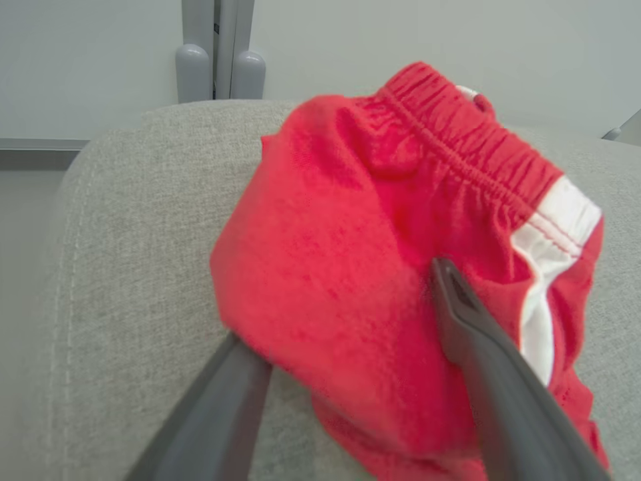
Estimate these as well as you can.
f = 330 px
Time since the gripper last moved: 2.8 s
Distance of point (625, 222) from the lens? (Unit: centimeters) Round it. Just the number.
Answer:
23
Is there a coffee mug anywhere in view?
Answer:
No, there isn't.
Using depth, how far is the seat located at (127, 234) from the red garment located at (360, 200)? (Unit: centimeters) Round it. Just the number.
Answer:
11
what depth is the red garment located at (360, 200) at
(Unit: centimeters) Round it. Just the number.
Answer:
10
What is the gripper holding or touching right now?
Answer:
A red garment with white trim
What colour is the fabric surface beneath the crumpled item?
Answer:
The fabric surface is grey.
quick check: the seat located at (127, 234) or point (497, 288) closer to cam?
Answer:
point (497, 288)
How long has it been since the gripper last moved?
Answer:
2.8 s
